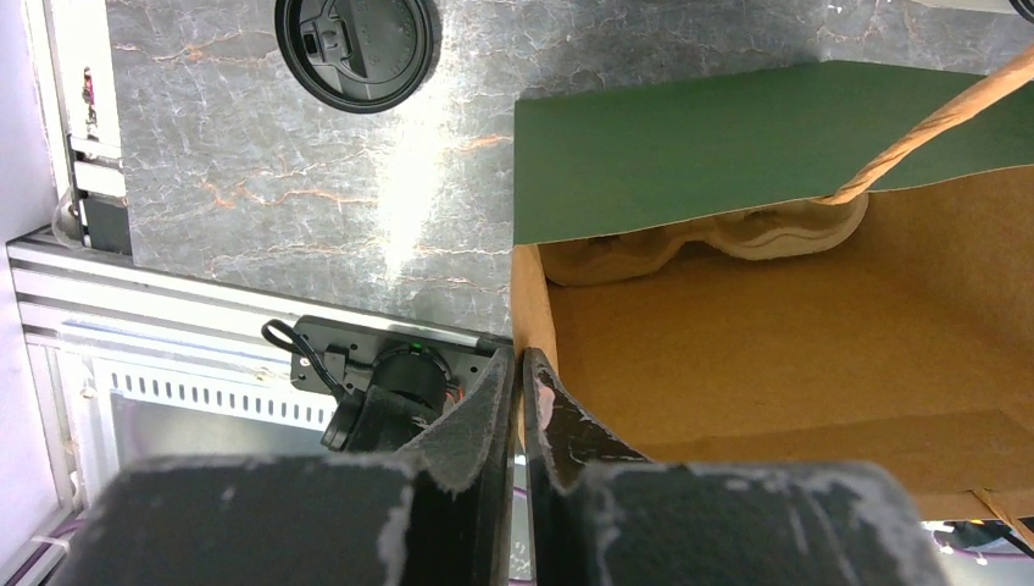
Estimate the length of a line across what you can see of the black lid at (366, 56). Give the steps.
True span ≈ 8.9 cm
Edges: (284, 56), (431, 56)
Apparent span = 431 - 284 = 147 px
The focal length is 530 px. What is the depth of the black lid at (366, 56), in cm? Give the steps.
Depth = focal length × true span / apparent span = 530 × 8.9 / 147 = 32.1 cm
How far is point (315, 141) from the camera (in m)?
0.370
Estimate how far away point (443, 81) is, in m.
0.354
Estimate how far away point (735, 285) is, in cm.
33.4
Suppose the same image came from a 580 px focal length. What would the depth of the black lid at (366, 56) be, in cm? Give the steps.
Depth = focal length × true span / apparent span = 580 × 8.9 / 147 = 35.1 cm
